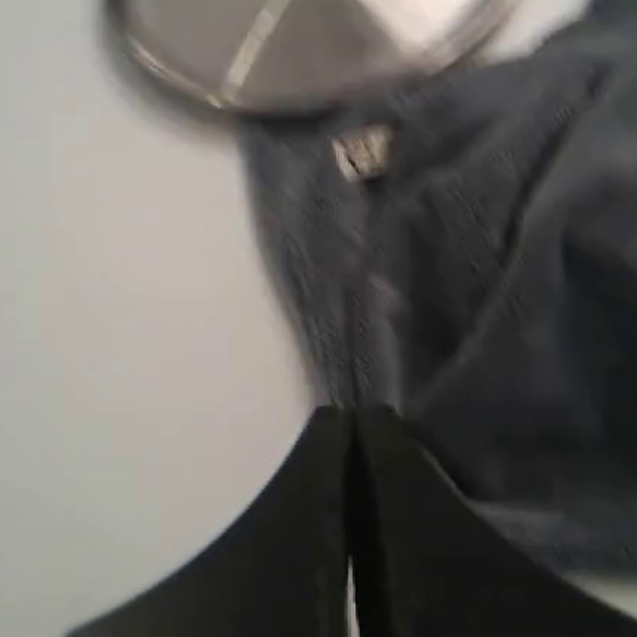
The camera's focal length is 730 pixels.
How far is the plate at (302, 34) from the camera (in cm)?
42.5
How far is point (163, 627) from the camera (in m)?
0.057
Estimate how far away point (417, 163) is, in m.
0.365
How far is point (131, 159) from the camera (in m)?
0.409
